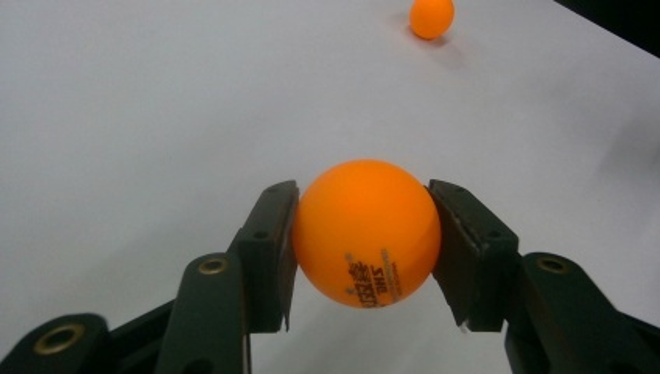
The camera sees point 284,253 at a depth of 7.9 centimeters.
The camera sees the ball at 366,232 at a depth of 6.8 centimeters.
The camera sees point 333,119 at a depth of 24.3 centimeters.
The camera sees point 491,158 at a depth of 24.9 centimeters.
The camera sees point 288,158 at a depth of 21.7 centimeters.
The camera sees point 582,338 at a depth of 4.9 centimeters.
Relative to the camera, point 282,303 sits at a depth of 7.7 centimeters.
